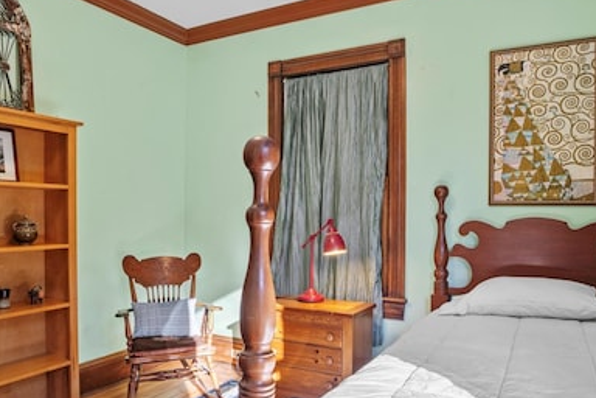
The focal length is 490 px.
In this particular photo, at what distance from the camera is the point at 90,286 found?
129 inches

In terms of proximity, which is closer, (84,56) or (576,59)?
(576,59)

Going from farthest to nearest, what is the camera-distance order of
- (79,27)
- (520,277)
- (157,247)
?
1. (157,247)
2. (79,27)
3. (520,277)

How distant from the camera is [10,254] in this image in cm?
273

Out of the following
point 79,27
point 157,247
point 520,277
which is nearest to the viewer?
point 520,277

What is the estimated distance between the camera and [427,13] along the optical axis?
10.5 ft

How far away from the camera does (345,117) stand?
3.42 m

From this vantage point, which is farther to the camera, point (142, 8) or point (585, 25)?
point (142, 8)

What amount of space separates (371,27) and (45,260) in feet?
8.35

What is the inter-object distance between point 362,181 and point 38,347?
2236 mm

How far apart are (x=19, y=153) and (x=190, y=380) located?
1808mm

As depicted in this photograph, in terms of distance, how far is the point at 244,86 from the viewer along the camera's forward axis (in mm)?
3872

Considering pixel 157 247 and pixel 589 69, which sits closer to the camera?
pixel 589 69

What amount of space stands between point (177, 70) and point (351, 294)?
2284mm

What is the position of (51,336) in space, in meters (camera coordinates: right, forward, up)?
(-1.43, 2.83, -0.80)

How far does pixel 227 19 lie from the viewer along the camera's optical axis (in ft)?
12.8

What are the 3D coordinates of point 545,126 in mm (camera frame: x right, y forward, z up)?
(1396, 2821, 404)

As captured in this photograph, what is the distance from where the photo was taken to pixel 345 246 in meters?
3.14

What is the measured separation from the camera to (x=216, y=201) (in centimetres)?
394

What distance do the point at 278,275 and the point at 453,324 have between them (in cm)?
160

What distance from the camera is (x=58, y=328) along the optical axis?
278cm

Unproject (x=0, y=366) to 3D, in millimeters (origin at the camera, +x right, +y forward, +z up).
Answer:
(-1599, 2605, -899)

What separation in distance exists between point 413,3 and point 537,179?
137cm
